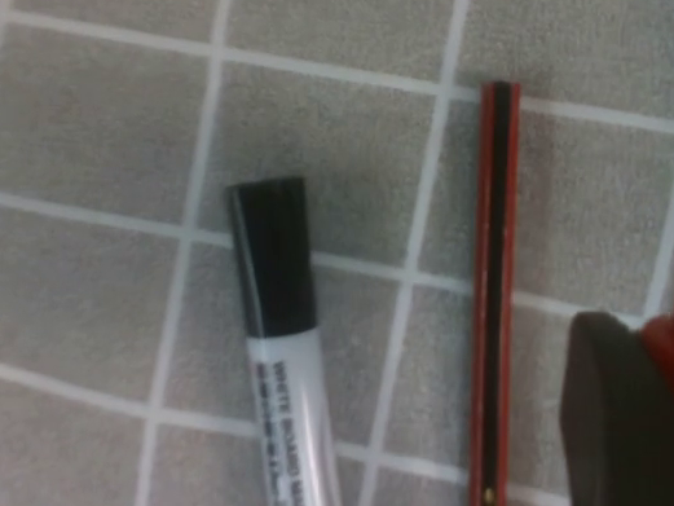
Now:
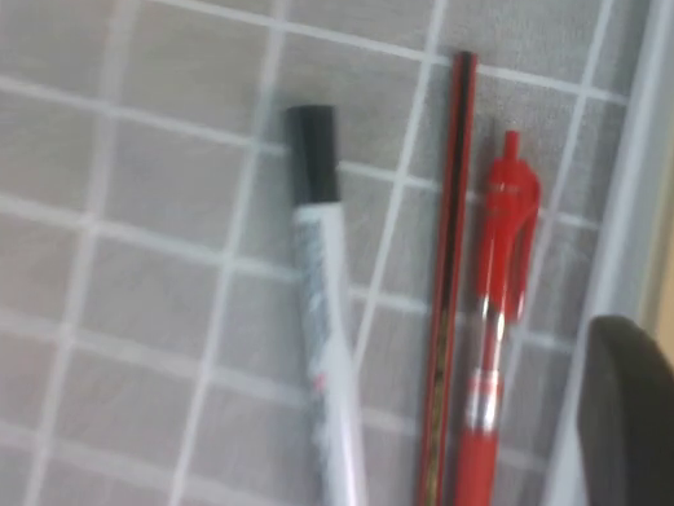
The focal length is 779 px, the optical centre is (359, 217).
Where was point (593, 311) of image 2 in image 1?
out of view
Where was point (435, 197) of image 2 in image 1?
[462, 302]
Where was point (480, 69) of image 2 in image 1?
[526, 104]
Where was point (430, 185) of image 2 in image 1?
[453, 284]
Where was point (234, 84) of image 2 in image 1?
[153, 145]
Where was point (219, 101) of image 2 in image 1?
[132, 171]
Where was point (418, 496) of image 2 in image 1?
out of view
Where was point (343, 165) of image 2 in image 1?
[321, 259]
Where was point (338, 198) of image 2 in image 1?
[312, 320]
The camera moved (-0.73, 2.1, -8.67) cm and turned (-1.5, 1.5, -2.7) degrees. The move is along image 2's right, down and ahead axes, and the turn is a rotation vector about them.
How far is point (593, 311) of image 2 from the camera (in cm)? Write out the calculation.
In image 1: out of view, so can't triangulate
Estimated depth ≈ 23.9 cm
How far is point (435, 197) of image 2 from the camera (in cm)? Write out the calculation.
In image 1: (462, 302)
Lens distortion: small
Corrected for the turn = (462, 302) rotated by (1.5, -1.5, 2.7) degrees = (437, 285)
Disparity in y = 285 − 197 = 88 px
Pixels from centre = 285 − 217 = 68 px
Depth = (focal length × move down − pixels from centre × move ahead) ÷ disparity = (779 × 2.1 − 68 × (-8.67)) ÷ 88 = (1635.9 − (-589.56)) ÷ 88 = 2225.46 ÷ 88 = 25.3 cm
